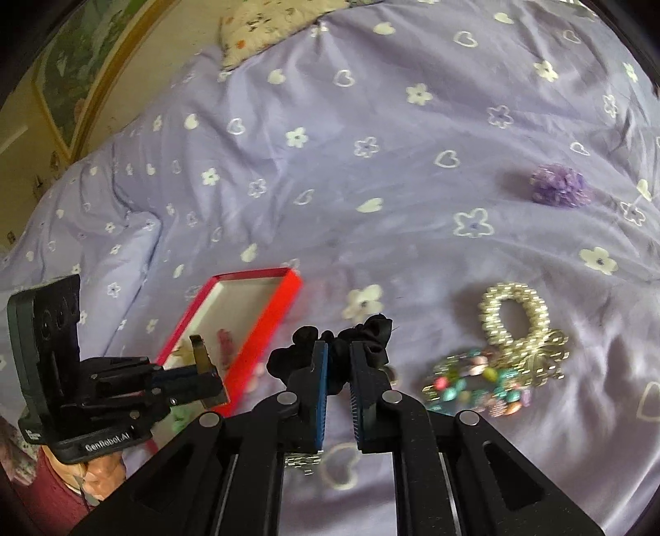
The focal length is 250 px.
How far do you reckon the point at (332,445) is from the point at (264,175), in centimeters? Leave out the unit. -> 49.7
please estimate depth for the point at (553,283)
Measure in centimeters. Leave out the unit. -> 14.9
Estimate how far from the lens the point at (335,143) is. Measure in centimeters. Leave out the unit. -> 42.0
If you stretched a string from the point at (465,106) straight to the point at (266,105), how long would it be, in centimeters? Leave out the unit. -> 37.6
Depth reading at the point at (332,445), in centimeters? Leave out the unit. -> 16.4
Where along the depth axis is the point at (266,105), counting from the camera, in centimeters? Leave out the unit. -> 41.2
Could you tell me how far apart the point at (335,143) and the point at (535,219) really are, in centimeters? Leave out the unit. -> 36.0
